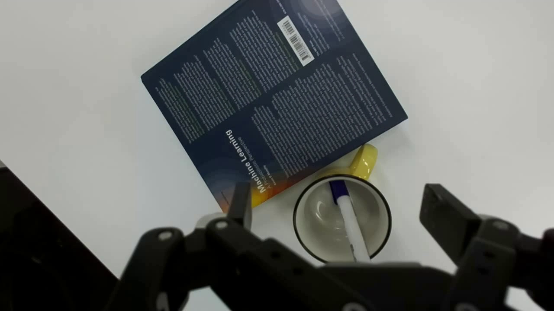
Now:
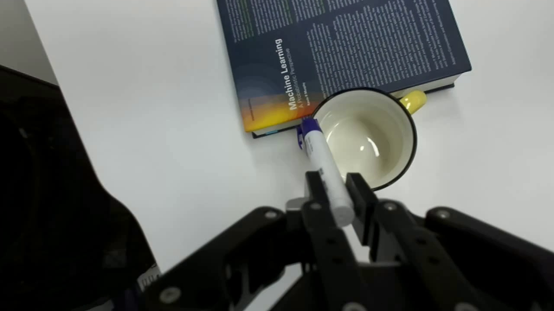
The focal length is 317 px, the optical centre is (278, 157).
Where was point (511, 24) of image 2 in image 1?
[436, 47]
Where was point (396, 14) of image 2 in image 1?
[327, 81]
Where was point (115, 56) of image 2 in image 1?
[85, 168]
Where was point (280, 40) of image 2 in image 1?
[230, 131]
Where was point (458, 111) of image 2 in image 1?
[408, 141]
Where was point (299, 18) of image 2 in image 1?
[240, 105]
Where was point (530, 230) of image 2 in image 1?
hidden
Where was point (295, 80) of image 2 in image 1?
[256, 165]
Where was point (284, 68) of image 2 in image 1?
[242, 156]
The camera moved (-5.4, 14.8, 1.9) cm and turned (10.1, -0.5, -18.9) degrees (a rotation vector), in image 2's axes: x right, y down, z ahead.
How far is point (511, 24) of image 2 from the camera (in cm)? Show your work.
Same point in image 1: (436, 47)
Lens distortion: small
With the camera's turn undone = (436, 47) rotated by (-10.1, 0.5, 18.9) degrees = (452, 160)
Disparity in y = 160 - 24 = 136 px
Pixels from centre = 160 - 157 = 3 px
Depth = (focal length · move down - pixels from centre · move ahead) / disparity = (317 · 14.8 - 3 · 1.9) / 136 = (4691.6 - 5.7) / 136 = 4685.9 / 136 = 34.5 cm
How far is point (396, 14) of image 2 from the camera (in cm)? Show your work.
Same point in image 1: (327, 81)
Lens distortion: small
With the camera's turn undone = (327, 81) rotated by (-10.1, 0.5, 18.9) degrees = (341, 157)
Disparity in y = 157 - 14 = 143 px
Pixels from centre = 157 - 157 = 0 px
Depth = (focal length · move down - pixels from centre · move ahead) / disparity = (317 · 14.8 - 0 · 1.9) / 143 = (4691.6 - 0) / 143 = 4691.6 / 143 = 32.8 cm
